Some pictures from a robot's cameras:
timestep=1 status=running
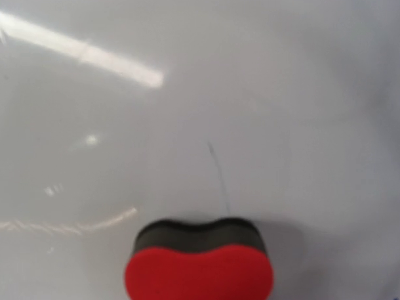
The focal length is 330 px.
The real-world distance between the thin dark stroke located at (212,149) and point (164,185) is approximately 1.9 cm.
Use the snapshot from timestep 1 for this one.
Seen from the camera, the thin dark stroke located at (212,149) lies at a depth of 10.1 cm.
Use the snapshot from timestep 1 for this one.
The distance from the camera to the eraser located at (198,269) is 9.0 cm.
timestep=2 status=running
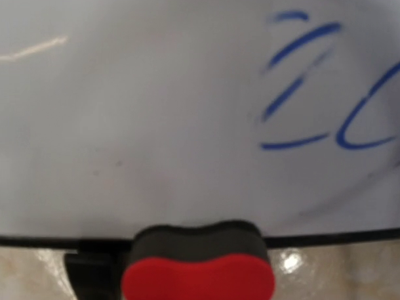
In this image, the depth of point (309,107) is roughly 9.4 cm.
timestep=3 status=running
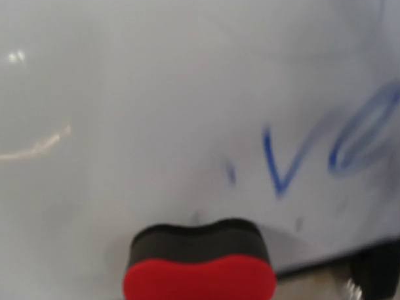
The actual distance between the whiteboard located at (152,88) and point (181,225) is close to 4.1 cm.
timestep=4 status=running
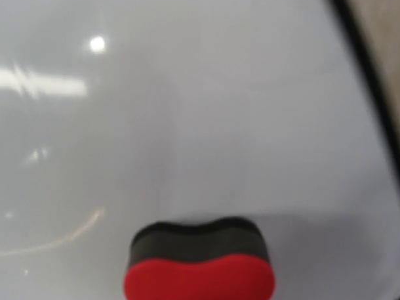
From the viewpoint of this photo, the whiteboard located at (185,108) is 8.5 cm away.
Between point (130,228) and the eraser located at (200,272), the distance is 2.6 cm.
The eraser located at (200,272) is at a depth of 7.6 cm.
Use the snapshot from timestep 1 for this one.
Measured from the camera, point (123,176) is 10.4 cm away.
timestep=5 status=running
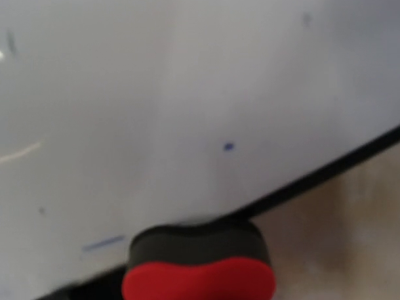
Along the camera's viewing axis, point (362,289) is 12.4 cm out.
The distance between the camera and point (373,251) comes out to 12.2 cm.
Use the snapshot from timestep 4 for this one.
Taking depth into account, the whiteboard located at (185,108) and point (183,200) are 2.6 cm apart.
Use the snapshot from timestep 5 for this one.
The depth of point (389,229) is 12.1 cm.
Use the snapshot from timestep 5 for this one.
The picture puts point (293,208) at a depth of 12.6 cm.
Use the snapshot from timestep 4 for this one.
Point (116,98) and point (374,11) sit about 18.5 cm from each other.
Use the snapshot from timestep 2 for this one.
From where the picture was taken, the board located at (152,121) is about 9.4 cm away.
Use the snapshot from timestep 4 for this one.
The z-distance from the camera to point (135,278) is 7.6 cm.
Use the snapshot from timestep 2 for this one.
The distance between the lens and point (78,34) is 8.2 cm.
